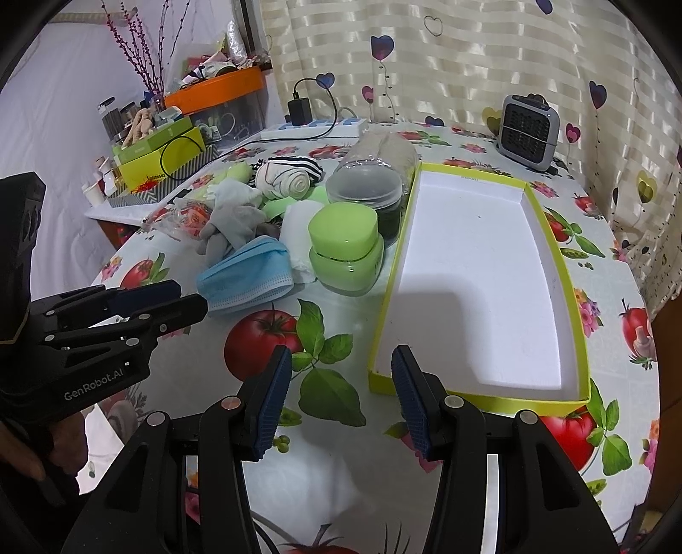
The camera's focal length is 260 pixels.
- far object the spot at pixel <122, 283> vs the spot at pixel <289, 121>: the spot at pixel <289, 121>
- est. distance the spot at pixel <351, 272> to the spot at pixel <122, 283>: 33.1 centimeters
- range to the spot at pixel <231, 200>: 28.7 centimeters
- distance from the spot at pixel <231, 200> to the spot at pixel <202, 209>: 5.2 centimeters
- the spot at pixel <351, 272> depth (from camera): 19.1 centimeters
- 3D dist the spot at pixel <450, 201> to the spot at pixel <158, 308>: 31.3 centimeters
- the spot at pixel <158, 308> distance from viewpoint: 12.6 centimeters
